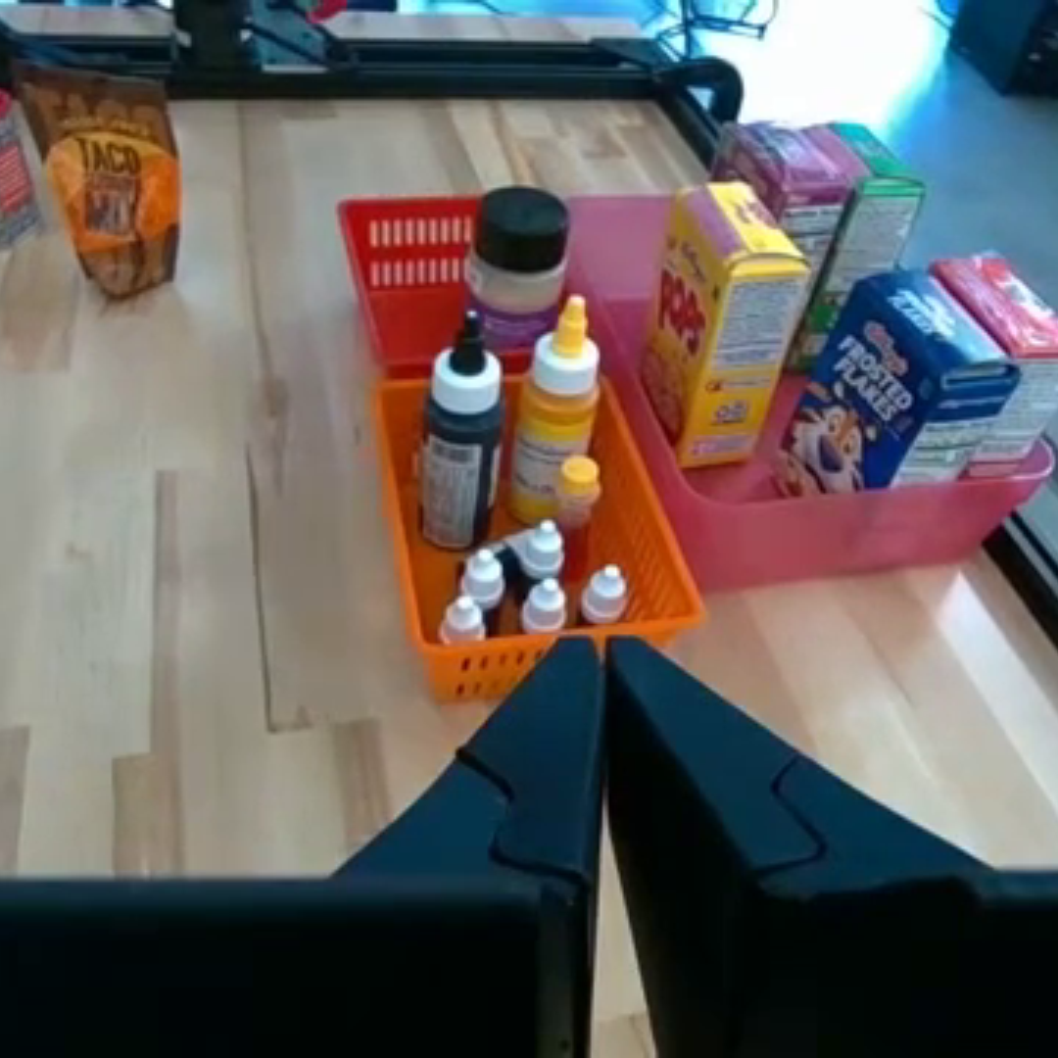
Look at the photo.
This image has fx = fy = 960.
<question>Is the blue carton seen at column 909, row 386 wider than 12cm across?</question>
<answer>No.</answer>
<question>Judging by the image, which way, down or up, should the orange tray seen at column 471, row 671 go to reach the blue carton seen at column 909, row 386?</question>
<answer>Up.</answer>
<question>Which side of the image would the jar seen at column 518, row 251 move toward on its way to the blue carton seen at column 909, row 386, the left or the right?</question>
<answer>Right.</answer>
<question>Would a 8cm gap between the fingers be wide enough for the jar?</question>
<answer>Yes.</answer>
